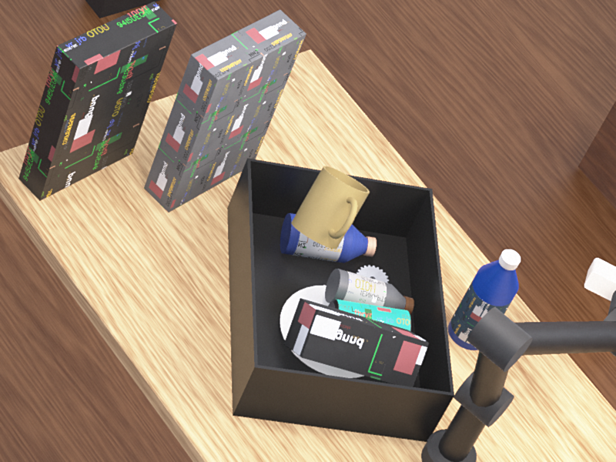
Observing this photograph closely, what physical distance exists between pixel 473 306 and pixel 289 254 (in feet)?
0.978

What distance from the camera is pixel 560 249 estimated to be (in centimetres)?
482.2

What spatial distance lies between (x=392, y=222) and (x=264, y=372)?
0.472 m

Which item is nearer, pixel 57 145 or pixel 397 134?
pixel 57 145

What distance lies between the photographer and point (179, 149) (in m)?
3.261

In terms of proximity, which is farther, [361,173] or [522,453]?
[361,173]

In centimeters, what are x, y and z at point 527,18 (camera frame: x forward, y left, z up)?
(530.4, -54.1, 52.2)

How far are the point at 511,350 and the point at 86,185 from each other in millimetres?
833

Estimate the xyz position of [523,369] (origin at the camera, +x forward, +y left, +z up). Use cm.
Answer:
(335.2, -33.6, -21.5)

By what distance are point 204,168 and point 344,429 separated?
0.470 metres

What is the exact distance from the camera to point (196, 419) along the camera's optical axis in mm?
3108

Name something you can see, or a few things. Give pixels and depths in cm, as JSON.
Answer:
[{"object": "mug", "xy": [329, 207], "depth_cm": 323.5}]

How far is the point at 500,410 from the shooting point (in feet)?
9.998

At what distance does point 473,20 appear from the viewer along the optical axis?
17.195 feet

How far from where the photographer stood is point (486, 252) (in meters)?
4.749

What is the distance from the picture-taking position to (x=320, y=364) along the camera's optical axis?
3223 millimetres

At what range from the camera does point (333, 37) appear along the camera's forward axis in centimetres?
505.6

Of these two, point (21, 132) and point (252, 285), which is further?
point (21, 132)
